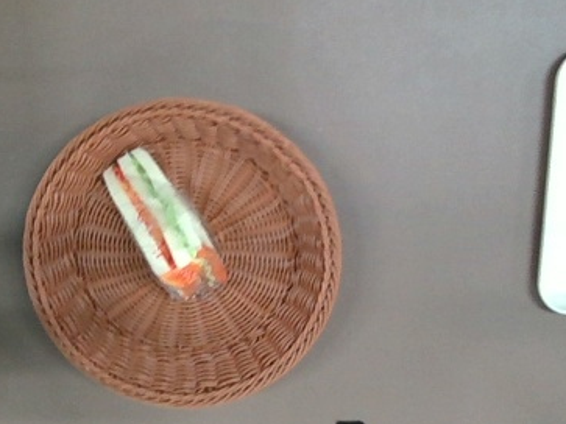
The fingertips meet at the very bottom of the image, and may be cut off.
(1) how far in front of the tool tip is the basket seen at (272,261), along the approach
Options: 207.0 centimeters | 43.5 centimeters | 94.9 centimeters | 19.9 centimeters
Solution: 43.5 centimeters
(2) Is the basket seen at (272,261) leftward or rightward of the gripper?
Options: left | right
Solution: right
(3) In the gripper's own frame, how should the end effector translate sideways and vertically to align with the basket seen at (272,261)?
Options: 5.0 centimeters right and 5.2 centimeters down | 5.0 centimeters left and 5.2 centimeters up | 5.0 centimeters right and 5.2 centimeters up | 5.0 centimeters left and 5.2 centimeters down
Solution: 5.0 centimeters right and 5.2 centimeters down
